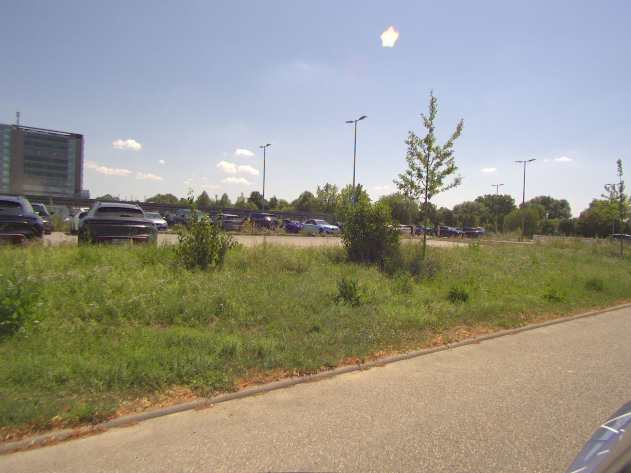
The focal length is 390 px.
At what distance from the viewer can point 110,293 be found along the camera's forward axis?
5.51 m

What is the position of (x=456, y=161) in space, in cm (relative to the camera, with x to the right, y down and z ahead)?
(396, -204, 1119)

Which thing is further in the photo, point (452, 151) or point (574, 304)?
point (452, 151)

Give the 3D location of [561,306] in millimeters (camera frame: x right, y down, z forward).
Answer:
(4808, 1326, 7896)

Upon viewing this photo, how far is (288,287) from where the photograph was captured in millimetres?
7015

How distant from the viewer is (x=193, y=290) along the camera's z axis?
20.1 ft

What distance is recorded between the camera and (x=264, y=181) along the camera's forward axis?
159ft

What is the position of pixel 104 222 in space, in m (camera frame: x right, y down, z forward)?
(-5.31, -0.35, 9.63)

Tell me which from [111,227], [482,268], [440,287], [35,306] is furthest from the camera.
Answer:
[482,268]

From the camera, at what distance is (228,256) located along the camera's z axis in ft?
29.2

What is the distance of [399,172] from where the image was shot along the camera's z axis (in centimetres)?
1120

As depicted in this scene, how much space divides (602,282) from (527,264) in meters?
2.86

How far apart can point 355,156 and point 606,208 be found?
19245mm

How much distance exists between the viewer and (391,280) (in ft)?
27.2

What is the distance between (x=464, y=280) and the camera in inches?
373

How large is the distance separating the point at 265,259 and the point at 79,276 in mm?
3738

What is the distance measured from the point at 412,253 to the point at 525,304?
3490mm

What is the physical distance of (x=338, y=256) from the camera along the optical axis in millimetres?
10458

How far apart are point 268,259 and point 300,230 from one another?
23.7m

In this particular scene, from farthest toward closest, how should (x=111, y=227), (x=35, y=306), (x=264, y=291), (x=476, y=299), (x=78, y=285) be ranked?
1. (x=111, y=227)
2. (x=476, y=299)
3. (x=264, y=291)
4. (x=78, y=285)
5. (x=35, y=306)

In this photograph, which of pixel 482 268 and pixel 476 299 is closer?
pixel 476 299

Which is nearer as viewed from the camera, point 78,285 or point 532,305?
point 78,285

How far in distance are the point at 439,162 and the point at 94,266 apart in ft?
28.4
